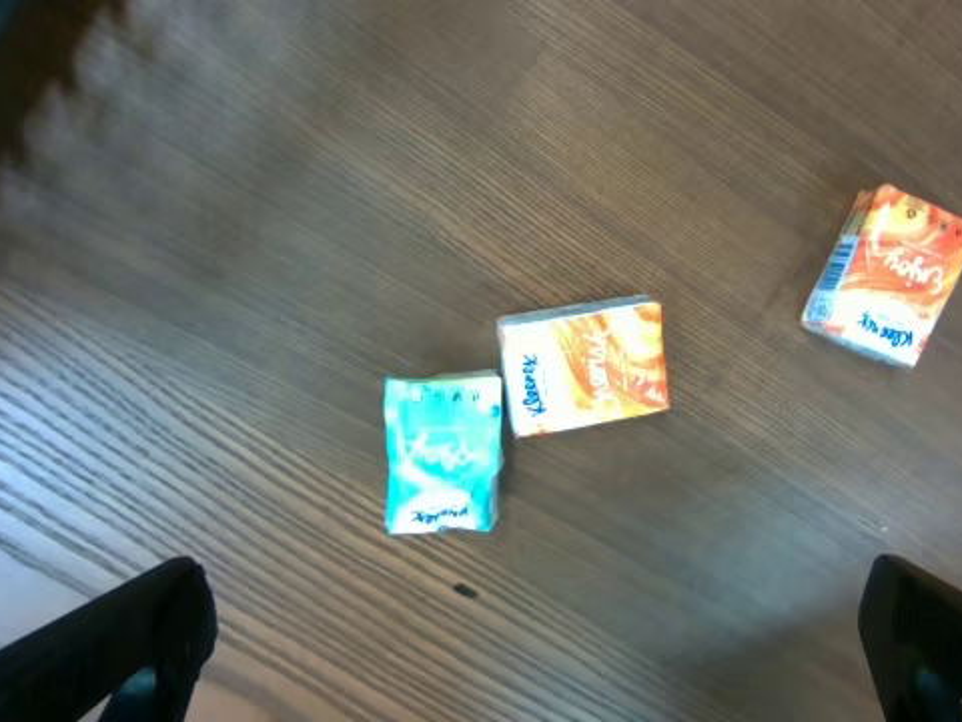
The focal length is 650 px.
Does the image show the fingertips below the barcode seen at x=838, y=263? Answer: yes
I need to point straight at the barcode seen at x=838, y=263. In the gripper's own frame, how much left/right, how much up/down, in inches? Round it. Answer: 6 right, 1 down
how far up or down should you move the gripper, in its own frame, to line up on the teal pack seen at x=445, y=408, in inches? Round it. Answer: 3 down
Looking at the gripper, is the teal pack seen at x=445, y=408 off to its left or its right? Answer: left
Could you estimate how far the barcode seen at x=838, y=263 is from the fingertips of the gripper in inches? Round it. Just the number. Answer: 11
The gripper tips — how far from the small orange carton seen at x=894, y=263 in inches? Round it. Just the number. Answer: 11
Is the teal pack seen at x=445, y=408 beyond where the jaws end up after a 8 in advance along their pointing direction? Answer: no
